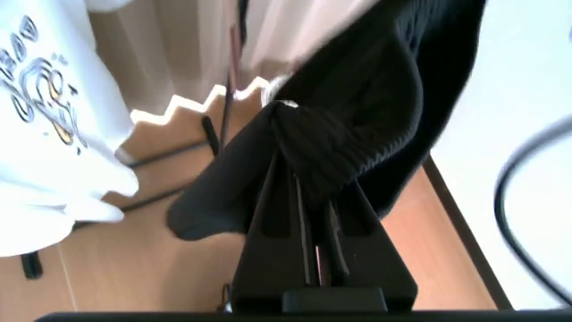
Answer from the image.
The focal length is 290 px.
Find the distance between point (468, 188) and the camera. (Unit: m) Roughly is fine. 1.40 m
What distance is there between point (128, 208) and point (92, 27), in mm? 741 mm
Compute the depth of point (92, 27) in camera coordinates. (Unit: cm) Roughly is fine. 67 cm
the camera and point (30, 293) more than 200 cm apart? Nope
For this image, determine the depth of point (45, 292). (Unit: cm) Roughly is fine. 104 cm
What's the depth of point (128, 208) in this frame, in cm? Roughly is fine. 118 cm
